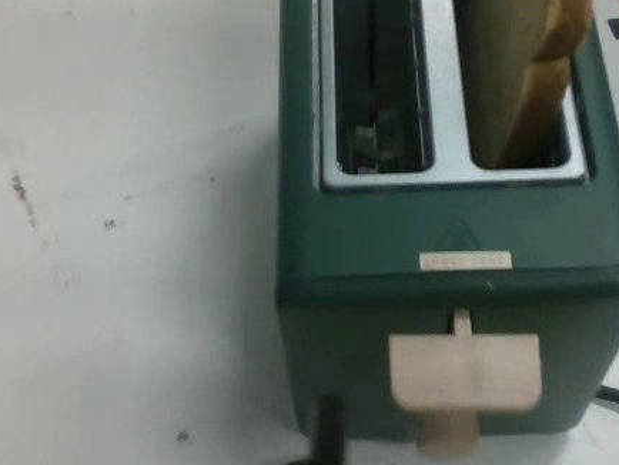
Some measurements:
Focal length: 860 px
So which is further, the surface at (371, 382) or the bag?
I can't tell, because I don't see any bag.
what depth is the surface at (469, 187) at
Approximately 300mm.
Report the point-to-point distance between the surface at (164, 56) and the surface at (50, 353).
Approximately 209mm.
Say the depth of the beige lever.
Approximately 292mm.
